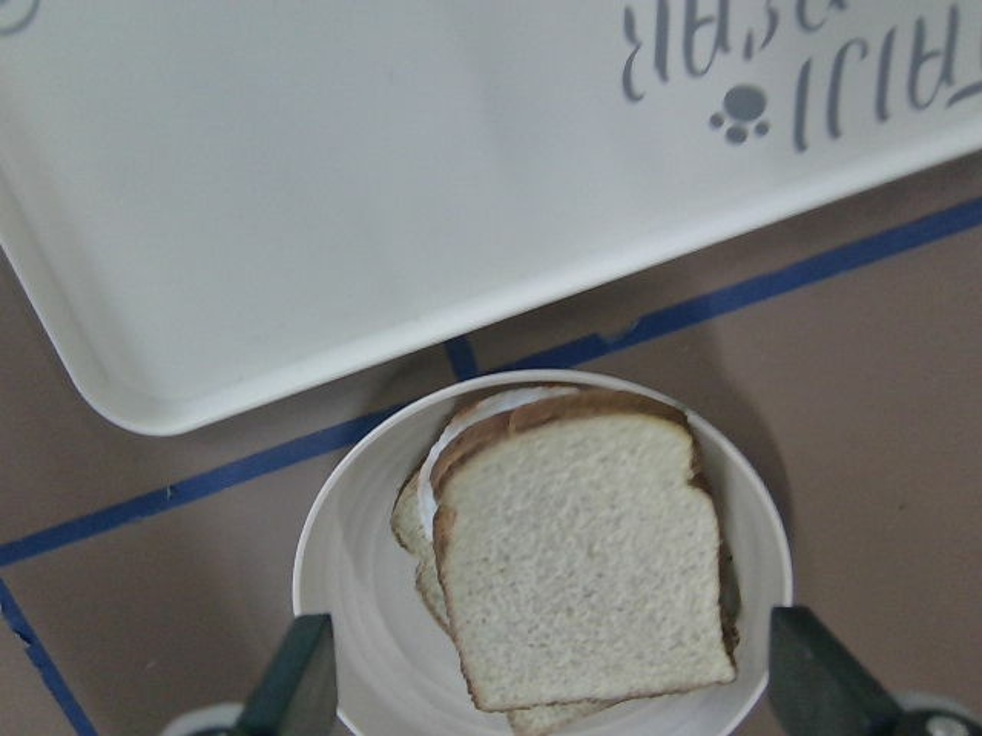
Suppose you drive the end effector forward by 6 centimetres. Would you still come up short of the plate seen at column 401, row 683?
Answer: yes
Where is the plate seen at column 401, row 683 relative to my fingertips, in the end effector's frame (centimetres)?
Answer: left by 5.4, down by 10.0, forward by 14.7
